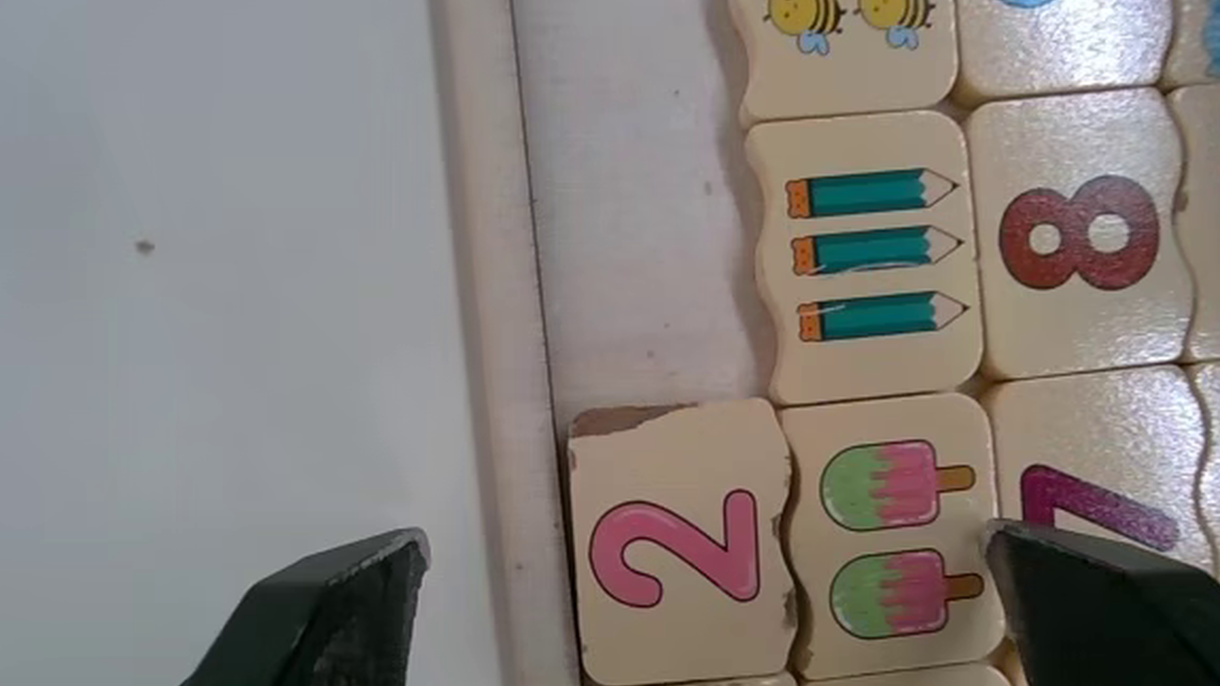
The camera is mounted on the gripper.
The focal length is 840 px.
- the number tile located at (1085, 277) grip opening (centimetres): 2.5
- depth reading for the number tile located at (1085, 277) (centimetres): 10.4
